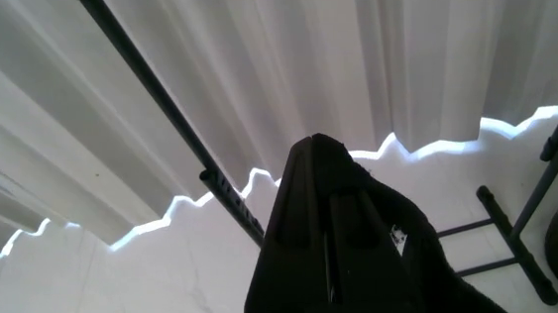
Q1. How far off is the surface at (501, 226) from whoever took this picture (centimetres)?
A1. about 106.5cm

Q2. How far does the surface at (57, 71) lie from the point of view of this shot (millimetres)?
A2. about 978mm

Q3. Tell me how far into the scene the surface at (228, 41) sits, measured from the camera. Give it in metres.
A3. about 0.886m

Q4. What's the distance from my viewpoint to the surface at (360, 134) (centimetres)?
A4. about 122.4cm

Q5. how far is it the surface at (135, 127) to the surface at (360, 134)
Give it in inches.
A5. about 32.2in

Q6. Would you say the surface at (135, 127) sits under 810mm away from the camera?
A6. no

